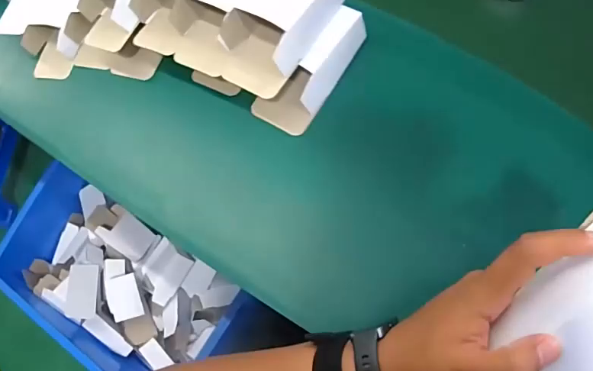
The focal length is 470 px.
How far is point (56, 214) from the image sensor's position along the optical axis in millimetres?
1038

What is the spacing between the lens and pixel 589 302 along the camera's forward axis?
8.03 inches

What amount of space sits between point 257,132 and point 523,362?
344 millimetres

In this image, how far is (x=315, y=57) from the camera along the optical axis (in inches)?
17.89

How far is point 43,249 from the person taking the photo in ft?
3.40

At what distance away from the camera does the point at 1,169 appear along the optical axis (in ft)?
4.09

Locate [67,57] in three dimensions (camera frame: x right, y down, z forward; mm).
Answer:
(-293, -175, 545)

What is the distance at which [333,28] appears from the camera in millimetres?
463

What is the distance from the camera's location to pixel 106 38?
50.5 cm

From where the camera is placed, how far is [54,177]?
969 millimetres

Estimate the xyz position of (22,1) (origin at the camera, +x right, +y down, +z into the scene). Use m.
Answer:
(-0.378, -0.275, 0.547)

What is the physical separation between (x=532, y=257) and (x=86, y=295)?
2.924 feet

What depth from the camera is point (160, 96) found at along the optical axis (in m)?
0.52

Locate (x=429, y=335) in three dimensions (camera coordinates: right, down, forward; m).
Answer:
(0.080, 0.087, 0.261)

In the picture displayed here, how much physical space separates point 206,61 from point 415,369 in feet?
1.15
